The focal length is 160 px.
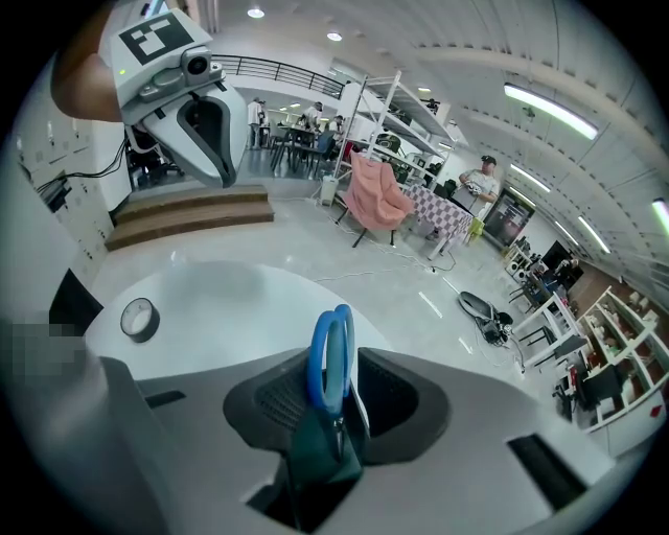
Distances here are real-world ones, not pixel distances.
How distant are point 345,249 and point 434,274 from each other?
192.7 cm

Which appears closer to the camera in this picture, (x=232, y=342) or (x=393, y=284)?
(x=232, y=342)

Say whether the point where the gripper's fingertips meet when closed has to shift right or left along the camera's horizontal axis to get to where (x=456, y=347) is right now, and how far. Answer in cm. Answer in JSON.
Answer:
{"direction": "right", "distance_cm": 169.6}

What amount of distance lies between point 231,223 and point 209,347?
2638 mm

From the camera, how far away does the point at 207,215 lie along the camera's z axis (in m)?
2.03

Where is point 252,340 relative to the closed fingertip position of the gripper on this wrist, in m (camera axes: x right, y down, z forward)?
(-0.172, 0.094, 0.191)

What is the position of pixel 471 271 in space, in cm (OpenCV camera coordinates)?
(393.8, 0.4, 379.8)

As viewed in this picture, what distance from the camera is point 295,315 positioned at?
37.5 cm

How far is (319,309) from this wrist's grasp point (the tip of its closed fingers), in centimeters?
30.6

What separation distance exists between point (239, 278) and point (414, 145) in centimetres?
614.0

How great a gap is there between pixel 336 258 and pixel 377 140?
306.4cm

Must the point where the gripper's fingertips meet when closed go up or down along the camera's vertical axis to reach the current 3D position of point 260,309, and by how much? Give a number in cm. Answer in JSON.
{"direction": "down", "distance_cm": 4.0}

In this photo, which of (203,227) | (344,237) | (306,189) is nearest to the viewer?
(203,227)

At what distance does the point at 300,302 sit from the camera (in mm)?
403

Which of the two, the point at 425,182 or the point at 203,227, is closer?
the point at 203,227

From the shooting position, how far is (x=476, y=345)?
6.227ft

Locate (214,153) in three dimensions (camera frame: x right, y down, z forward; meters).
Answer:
(-0.148, -0.143, 0.137)

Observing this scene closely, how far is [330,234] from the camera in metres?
2.89

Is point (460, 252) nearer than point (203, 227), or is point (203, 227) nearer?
point (203, 227)

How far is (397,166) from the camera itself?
146.18 inches

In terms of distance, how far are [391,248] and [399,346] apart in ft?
6.80

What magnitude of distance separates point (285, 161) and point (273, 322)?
5.68 meters

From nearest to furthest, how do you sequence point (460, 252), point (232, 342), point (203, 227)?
1. point (232, 342)
2. point (203, 227)
3. point (460, 252)

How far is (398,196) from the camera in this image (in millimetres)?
2693

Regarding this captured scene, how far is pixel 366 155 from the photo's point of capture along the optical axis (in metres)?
2.84

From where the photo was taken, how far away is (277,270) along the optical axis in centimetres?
45.3

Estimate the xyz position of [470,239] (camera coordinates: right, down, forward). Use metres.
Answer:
(6.031, -1.406, 5.813)
